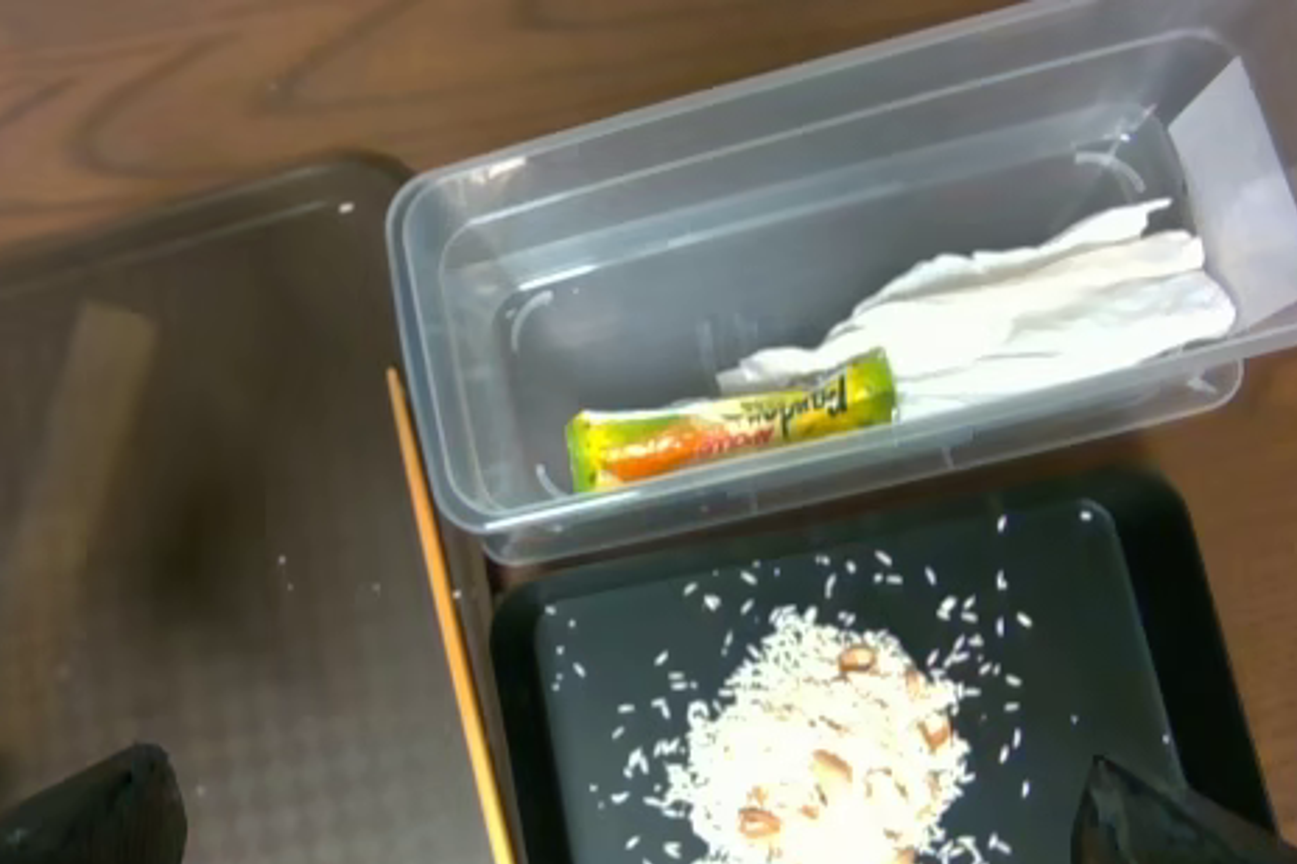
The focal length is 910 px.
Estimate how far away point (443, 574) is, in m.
0.40
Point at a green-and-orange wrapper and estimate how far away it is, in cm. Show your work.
Pixel: (627, 445)
Endpoints: (570, 455), (893, 387)
Apparent size = sqrt((893 - 570)^2 + (455 - 387)^2) = 330 px
True size ≈ 13.2 cm
Distance = focal length * true size / apparent size = 910 * 13.2 / 330 = 36.4 cm
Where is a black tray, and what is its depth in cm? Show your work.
Pixel: (1116, 658)
Endpoints: (523, 838), (1238, 710)
Apparent size = sqrt((1238 - 523)^2 + (838 - 710)^2) = 726 px
True size ≈ 28.2 cm
Distance = focal length * true size / apparent size = 910 * 28.2 / 726 = 35.3 cm
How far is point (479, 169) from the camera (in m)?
0.32
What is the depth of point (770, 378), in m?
0.37
